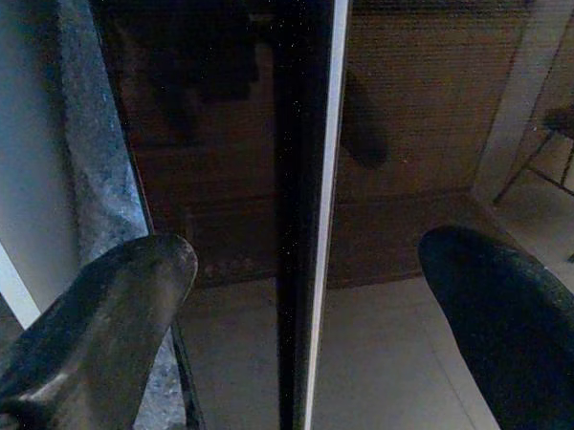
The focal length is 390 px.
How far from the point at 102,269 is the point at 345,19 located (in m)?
0.076

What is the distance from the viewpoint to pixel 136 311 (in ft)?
0.235

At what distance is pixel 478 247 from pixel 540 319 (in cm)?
1.8

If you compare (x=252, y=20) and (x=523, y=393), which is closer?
(x=523, y=393)

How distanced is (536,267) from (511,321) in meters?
0.014

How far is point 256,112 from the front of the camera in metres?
0.122

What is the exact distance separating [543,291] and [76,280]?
0.084m

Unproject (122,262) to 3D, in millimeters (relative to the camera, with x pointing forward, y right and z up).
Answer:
(76, -32, -9)

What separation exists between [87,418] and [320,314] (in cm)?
9.4

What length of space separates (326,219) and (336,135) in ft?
0.096

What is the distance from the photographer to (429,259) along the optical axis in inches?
3.94

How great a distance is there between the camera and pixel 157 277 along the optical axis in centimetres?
8.0

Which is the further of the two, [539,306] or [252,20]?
[252,20]

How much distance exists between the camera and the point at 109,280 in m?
0.070

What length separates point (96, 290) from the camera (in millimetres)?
67

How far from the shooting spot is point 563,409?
2.40 inches

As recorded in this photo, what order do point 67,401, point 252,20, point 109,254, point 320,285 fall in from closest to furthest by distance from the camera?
point 67,401, point 109,254, point 252,20, point 320,285

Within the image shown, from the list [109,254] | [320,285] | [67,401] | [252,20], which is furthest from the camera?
[320,285]

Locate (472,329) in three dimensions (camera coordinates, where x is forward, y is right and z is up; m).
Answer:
(0.076, 0.037, -0.023)

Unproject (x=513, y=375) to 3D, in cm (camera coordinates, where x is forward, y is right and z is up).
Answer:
(6.7, 3.9, -2.8)

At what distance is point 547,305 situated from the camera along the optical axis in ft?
0.215

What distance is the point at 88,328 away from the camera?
6.1 cm
